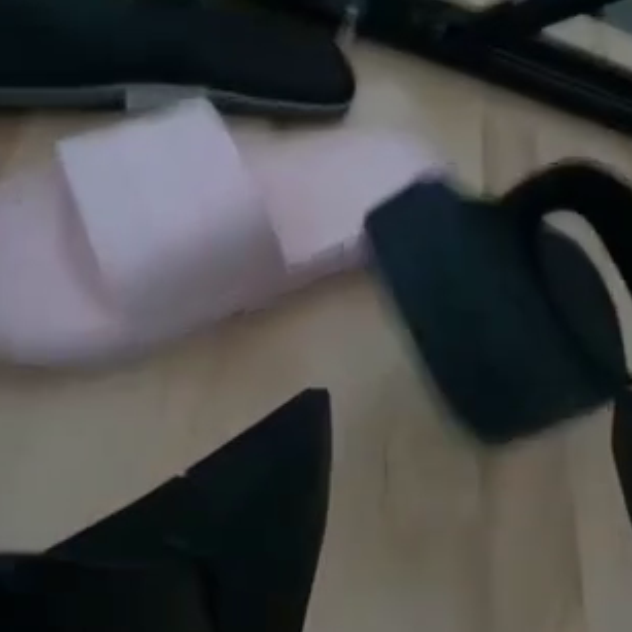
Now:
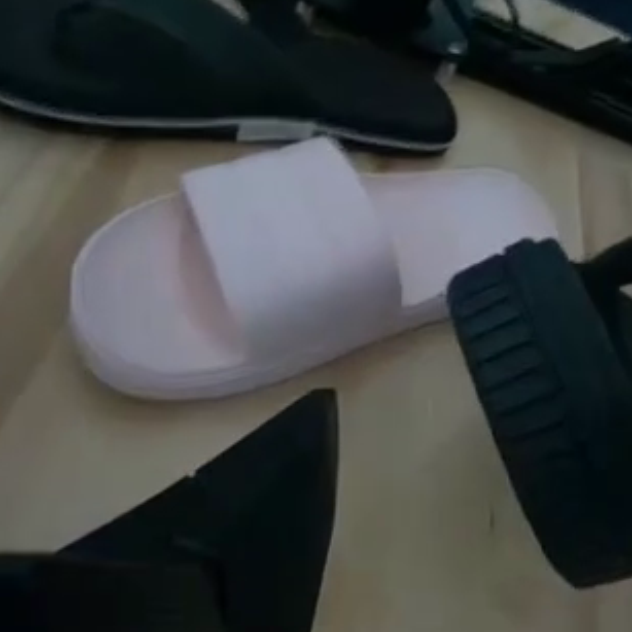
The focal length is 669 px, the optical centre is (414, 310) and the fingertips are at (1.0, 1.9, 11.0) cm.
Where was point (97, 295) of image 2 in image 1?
out of view
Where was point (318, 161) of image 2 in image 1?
[192, 127]
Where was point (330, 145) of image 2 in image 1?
[205, 110]
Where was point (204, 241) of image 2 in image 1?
[79, 210]
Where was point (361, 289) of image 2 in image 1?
[241, 251]
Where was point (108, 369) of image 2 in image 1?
out of view
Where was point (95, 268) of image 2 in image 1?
out of view
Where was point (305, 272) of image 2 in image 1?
[180, 236]
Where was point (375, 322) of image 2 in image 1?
[260, 283]
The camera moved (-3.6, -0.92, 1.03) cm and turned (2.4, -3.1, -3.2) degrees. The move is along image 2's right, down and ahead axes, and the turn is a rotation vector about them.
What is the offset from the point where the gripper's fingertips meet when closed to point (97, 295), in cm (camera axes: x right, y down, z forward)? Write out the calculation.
Match in image 1: out of view, so can't triangulate
Depth by eye ≈ 26.2 cm
Right of the camera = (x - centre x) × depth / focal length = (97 - 414) × 26.2 / 669 = -12.4 cm
Down from the camera = (y - centre y) × depth / focal length = (295 - 310) × 26.2 / 669 = -0.6 cm
From the fingertips = (right, down, depth) - fingertips = (-12.4, -0.6, 26.2) - (1.0, 1.9, 11.0) = (-13.4, -2.5, 15.2) cm
Is that point where the fingertips would close? no
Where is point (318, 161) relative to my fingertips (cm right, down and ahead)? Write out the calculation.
Match in image 1: (192, 127)
Lens distortion: small
With the camera's turn undone = (192, 127) rotated by (-2.4, 3.1, 3.2) degrees = (243, 149)
Parallax in x = 243 - 318 = -75 px
Pixels from centre = 243 - 414 = -171 px
Depth = (focal length × move right - pixels from centre × move ahead) / parallax = (669 × (-3.6) - (-171) × 1.03) / (-75) = (-2408.4 - (-176.13)) / (-75) = -2232.27 / (-75) = 29.8 cm
Right of the camera = (x - centre x) × depth / focal length = (318 - 414) × 29.8 / 669 = -4.3 cm
Down from the camera = (y - centre y) × depth / focal length = (161 - 310) × 29.8 / 669 = -6.6 cm
From the fingertips = (right, down, depth) - fingertips = (-4.3, -6.6, 29.8) - (1.0, 1.9, 11.0) = (-5.3, -8.5, 18.8) cm
Is that point where the fingertips would close? no
